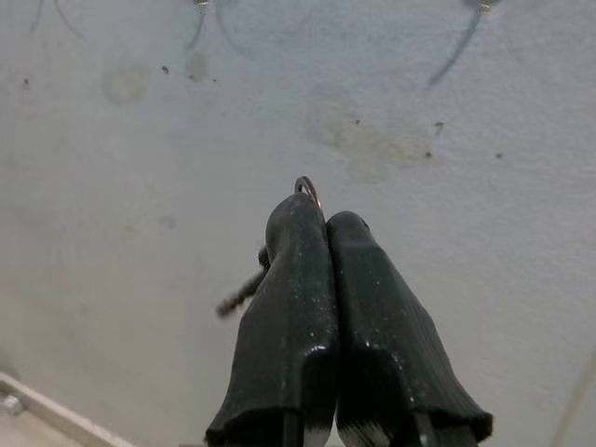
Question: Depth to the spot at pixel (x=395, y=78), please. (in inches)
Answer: About 12in.

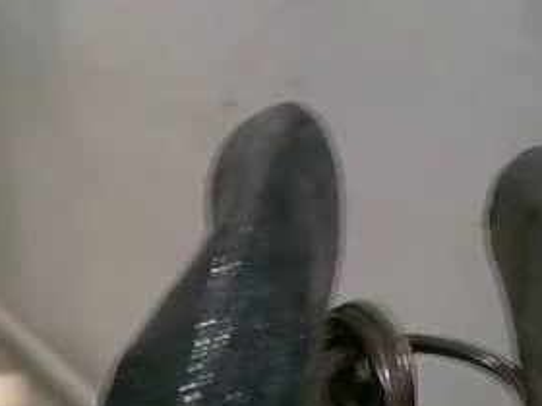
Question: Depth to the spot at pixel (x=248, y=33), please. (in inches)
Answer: About 32in.

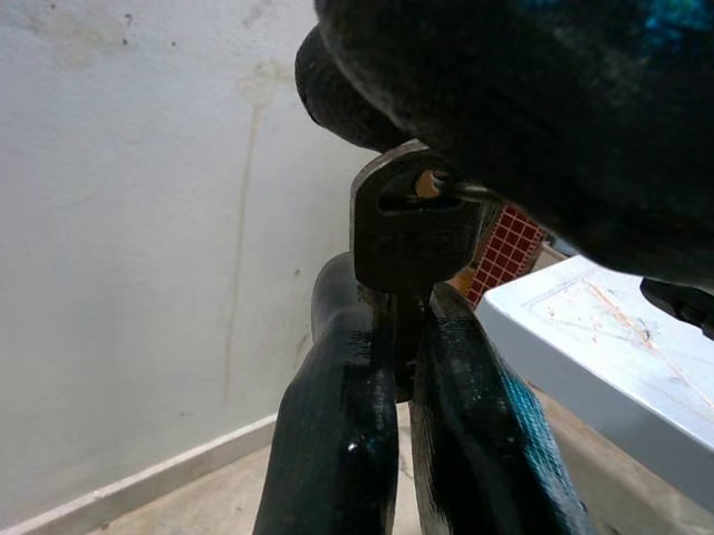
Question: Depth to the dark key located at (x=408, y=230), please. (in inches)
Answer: About 3in.

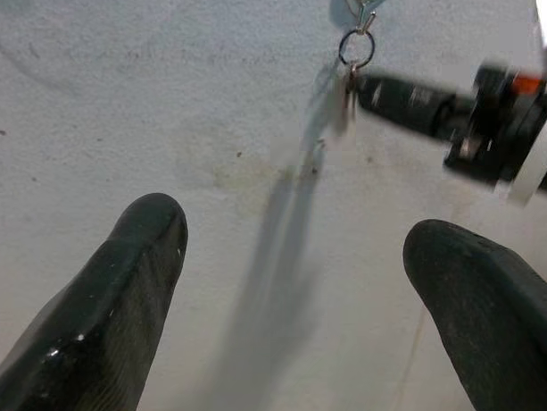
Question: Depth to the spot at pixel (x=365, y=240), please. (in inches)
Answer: About 14in.

